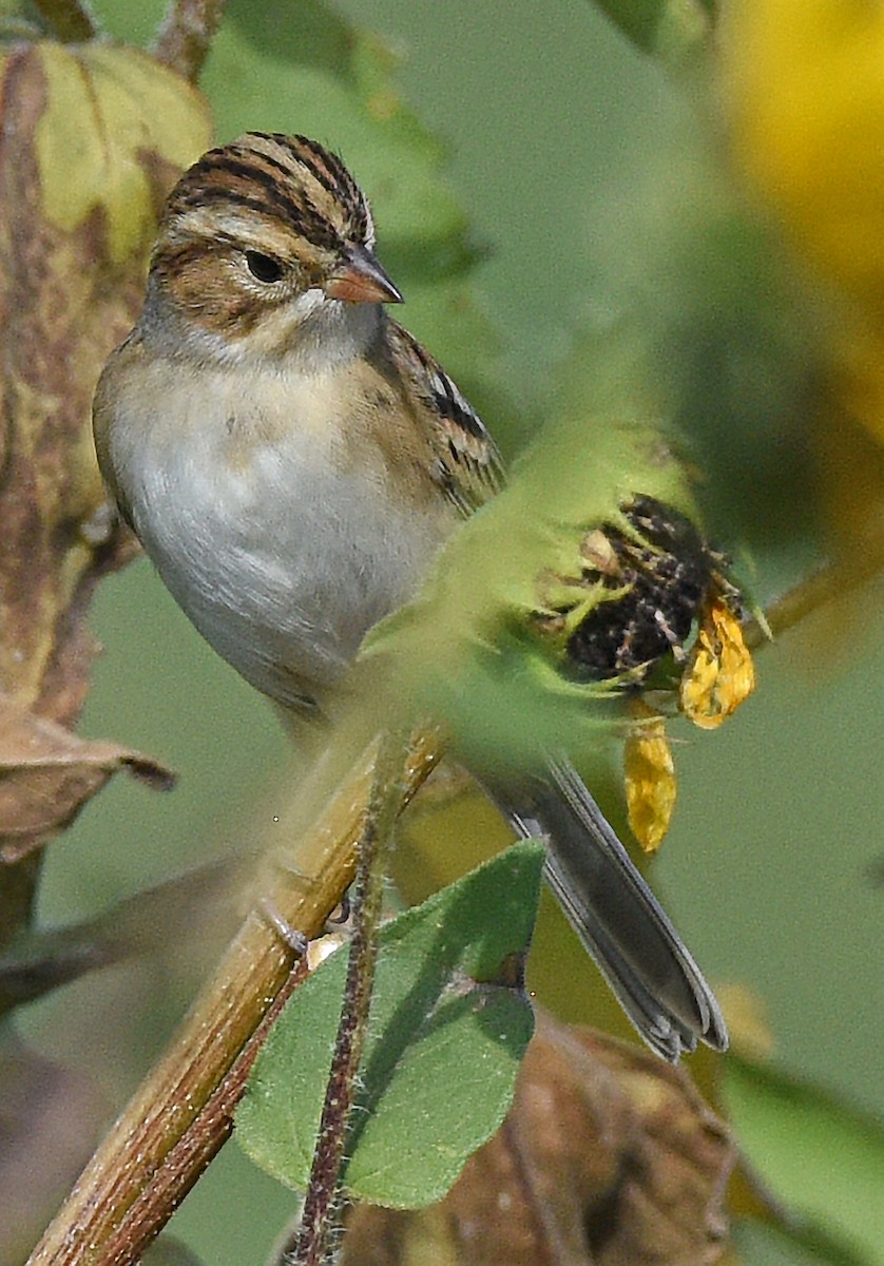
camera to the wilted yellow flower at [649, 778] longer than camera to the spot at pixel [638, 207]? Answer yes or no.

Yes.

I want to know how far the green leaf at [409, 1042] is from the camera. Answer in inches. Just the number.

13.8

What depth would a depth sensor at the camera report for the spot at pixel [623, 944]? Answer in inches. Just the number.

19.1

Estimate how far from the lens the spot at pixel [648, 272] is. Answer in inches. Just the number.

10.3

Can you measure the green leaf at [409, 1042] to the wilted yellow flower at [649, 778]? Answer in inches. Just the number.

1.8

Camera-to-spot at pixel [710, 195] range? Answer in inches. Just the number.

10.3

